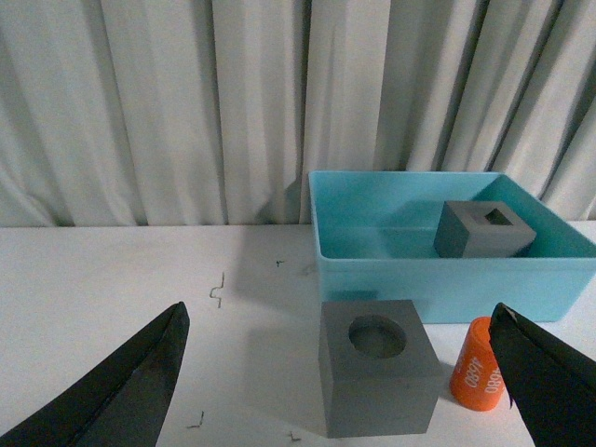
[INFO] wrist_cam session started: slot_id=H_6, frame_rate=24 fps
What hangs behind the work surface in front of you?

A pale, pleated curtain hangs behind it.

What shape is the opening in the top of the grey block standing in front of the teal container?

The opening is round.

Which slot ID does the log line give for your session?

The log line gives the slot ID as H_6.

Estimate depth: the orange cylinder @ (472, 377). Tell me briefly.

The orange cylinder @ (472, 377) sits about 13.1 in away.

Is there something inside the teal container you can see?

Yes, a dark grey block is inside it.

